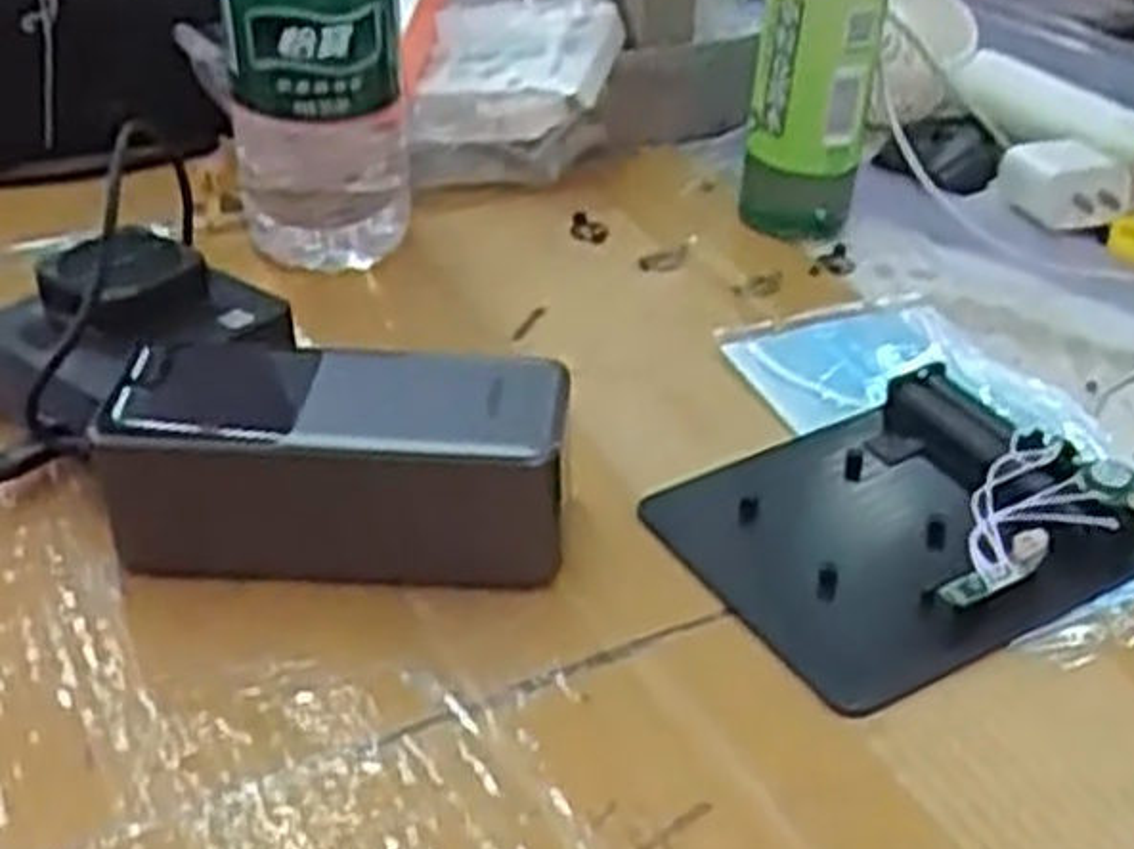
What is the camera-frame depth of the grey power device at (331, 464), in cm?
43.4
